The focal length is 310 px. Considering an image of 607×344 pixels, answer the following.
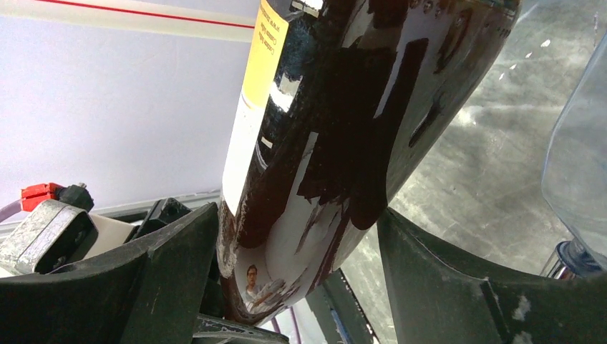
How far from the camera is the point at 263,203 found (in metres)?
0.106

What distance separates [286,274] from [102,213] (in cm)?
69.3

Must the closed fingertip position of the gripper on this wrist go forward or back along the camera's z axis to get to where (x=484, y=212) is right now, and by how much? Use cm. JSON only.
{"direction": "forward", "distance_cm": 8.0}

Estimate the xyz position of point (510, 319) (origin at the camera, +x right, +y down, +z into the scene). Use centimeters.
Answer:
(3.4, 2.5, 5.3)

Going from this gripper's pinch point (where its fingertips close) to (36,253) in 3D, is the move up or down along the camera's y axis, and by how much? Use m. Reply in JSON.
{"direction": "down", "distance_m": 0.027}

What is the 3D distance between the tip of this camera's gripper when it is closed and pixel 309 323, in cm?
42.6

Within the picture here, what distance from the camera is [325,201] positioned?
0.344 feet

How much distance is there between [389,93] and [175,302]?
0.090 m

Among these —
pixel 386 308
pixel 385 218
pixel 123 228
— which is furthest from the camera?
pixel 386 308

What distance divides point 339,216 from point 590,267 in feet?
0.304

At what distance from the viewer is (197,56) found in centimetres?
53.1

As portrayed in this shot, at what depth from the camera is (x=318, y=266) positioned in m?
0.133

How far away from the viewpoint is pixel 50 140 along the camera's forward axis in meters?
0.527

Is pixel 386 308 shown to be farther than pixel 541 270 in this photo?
Yes

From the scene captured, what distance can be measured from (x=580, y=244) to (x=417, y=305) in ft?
0.237

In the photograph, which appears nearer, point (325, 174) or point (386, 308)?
point (325, 174)

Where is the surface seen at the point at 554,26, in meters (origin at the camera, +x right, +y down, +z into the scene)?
(0.143, -0.084, 0.179)

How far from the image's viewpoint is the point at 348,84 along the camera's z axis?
7.9 centimetres

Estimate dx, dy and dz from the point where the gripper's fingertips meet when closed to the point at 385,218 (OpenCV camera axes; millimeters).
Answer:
(37, 1, -24)

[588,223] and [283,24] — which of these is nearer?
[283,24]

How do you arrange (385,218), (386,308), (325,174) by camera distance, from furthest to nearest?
(386,308)
(385,218)
(325,174)

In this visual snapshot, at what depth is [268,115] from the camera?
0.089m

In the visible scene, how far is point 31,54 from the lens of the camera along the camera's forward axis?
16.92 inches

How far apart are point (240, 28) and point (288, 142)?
0.891 feet

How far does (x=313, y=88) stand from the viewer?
0.262ft

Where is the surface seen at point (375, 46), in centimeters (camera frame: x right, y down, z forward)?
(1.6, -2.9, 7.3)

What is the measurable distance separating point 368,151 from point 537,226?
6.78 inches
